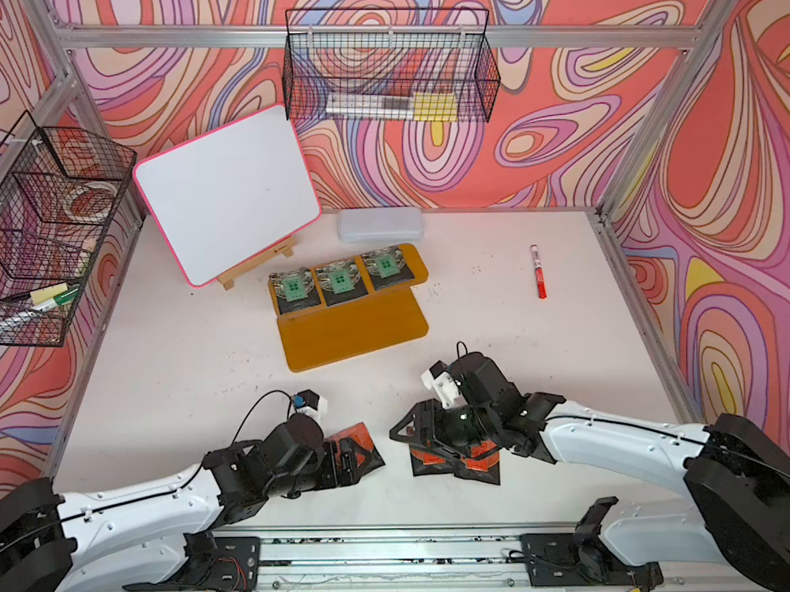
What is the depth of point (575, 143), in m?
1.123
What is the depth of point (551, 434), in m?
0.595
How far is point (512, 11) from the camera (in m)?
0.903
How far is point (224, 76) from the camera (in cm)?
99.9
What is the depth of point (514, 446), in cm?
63.8
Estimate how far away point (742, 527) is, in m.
0.418
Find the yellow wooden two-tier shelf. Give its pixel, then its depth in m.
(325, 326), 1.016 m
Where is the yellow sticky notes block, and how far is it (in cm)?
(432, 102), 92.2 cm
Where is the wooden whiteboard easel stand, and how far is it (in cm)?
(227, 279), 103.7 cm
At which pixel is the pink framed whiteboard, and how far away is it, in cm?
(258, 190), 104.5 cm
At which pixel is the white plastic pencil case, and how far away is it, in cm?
(356, 224), 120.1 cm
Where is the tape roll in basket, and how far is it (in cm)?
(83, 202), 88.9 cm
